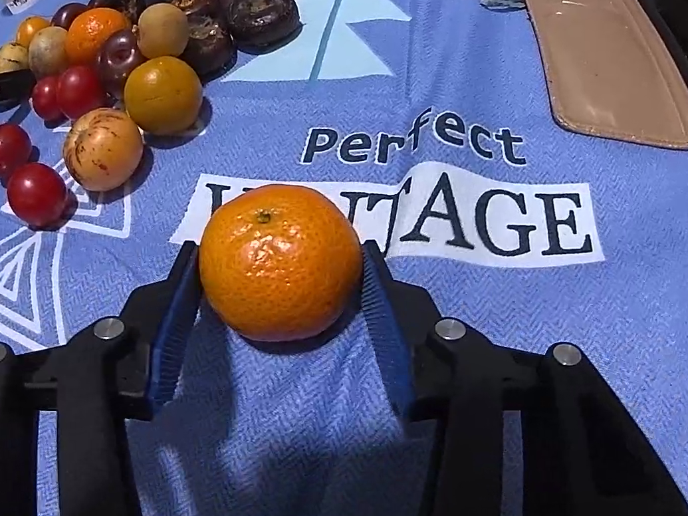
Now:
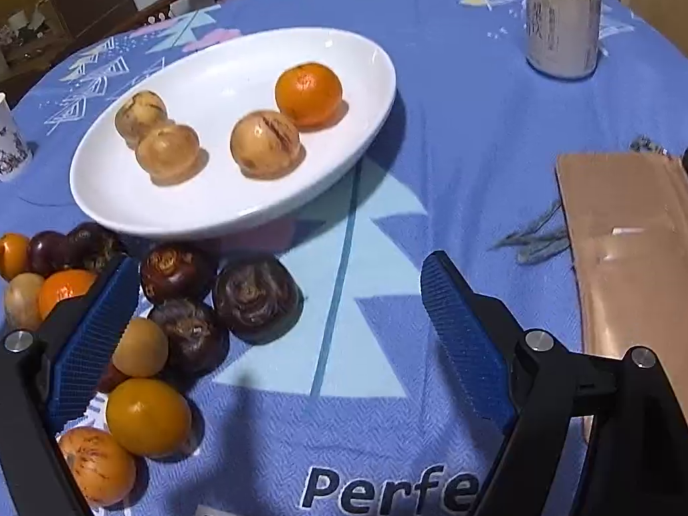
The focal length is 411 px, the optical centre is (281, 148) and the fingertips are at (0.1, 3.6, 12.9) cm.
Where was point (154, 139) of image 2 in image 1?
out of view
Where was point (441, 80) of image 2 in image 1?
out of view
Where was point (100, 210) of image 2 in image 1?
out of view
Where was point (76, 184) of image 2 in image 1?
out of view
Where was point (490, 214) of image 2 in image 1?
out of view
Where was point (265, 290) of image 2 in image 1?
[272, 4]
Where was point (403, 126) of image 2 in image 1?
out of view
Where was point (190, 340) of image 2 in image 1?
[206, 41]
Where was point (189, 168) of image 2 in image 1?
out of view
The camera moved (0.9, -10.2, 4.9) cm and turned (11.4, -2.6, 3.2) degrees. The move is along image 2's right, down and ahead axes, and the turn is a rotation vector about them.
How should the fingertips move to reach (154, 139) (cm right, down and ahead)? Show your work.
In image 1: out of view, so can't triangulate
Estimated depth ≈ 27.5 cm
Right of the camera ≈ -8.8 cm
Down from the camera ≈ -0.6 cm
Offset = (right, down, depth) - fingertips = (-8.8, -0.6, 27.5) - (0.1, 3.6, 12.9) = (-8.9, -4.2, 14.6) cm
Is that point where the fingertips would close? no
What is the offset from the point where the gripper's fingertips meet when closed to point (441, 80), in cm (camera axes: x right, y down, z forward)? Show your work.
In image 1: out of view, so can't triangulate
Estimated depth ≈ 31.2 cm
Right of the camera ≈ 12.9 cm
Down from the camera ≈ -5.5 cm
Offset = (right, down, depth) - fingertips = (12.9, -5.5, 31.2) - (0.1, 3.6, 12.9) = (12.8, -9.1, 18.3) cm
Is that point where the fingertips would close? no
